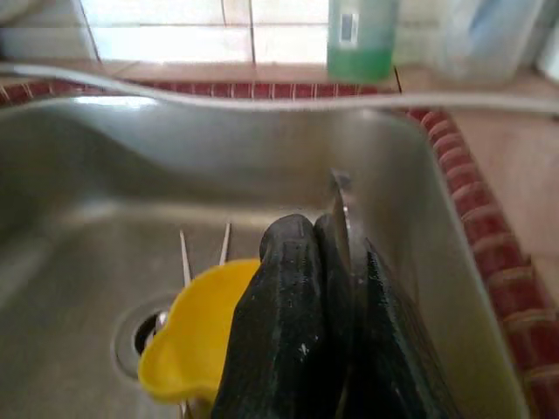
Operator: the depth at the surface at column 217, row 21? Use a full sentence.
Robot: The image puts the surface at column 217, row 21 at a depth of 37 centimeters.
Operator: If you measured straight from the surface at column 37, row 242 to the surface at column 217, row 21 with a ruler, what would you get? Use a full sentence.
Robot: The straight-line distance between the surface at column 37, row 242 and the surface at column 217, row 21 is 30 centimeters.
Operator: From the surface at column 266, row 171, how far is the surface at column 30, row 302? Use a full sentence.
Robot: The surface at column 266, row 171 and the surface at column 30, row 302 sit about 26 centimeters from each other.
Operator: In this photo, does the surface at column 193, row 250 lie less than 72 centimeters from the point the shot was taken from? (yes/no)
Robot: yes
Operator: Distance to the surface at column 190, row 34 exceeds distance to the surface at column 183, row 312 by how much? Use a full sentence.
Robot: Behind the surface at column 183, row 312, at a greater camera distance, sits the surface at column 190, row 34, by 12 centimeters.
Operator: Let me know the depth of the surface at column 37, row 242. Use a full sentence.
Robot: Along the camera's viewing axis, the surface at column 37, row 242 is 37 centimeters out.
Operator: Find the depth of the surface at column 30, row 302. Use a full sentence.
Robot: In camera coordinates, the surface at column 30, row 302 has a depth of 33 centimeters.
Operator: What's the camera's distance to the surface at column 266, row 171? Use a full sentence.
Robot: The z-distance from the camera to the surface at column 266, row 171 is 35 centimeters.
